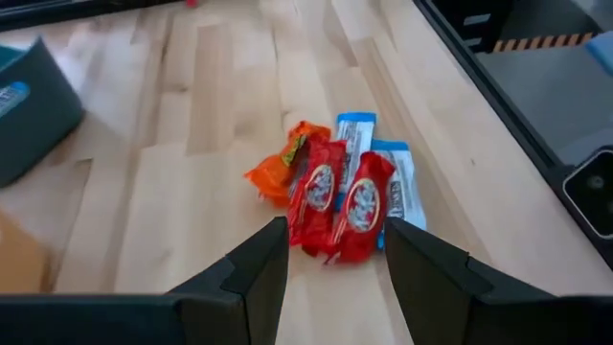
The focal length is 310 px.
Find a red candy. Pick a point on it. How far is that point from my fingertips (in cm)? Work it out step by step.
Where the fingertips would meet: at (338, 229), depth ≈ 11.0 cm
Red candy: at (358, 228), depth ≈ 19.6 cm
Forward = object depth − fingertip depth = 19.6 − 11.0 = 8.6 cm
Right of the fingertips ≈ 2.1 cm
Down from the fingertips ≈ 1.4 cm
Total distance = √(forward² + right² + down²) = √(8.6² + 2.1² + 1.4²) = 9.0 cm
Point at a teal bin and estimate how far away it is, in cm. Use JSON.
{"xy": [41, 109], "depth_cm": 26.9}
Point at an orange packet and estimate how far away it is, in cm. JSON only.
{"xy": [271, 176], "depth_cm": 22.8}
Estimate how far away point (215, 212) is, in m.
0.239
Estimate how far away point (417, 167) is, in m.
0.245
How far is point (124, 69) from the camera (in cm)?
35.9
